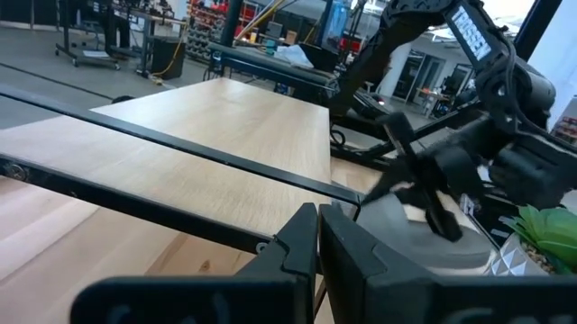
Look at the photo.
Q1. The white faceted pot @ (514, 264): offset from the fingertips, in the hand frame?
A1. 197 mm to the right, 123 mm down and 125 mm forward

Q2. Operator check: the green leafy plant left or right of TCP?
A2. right

Q3. Tell me how much farther the gripper must advance to line up with the green leafy plant.
A3. 144 mm

Q4. My camera shows the green leafy plant; should I move up or down in this frame to point straight at it?
A4. down

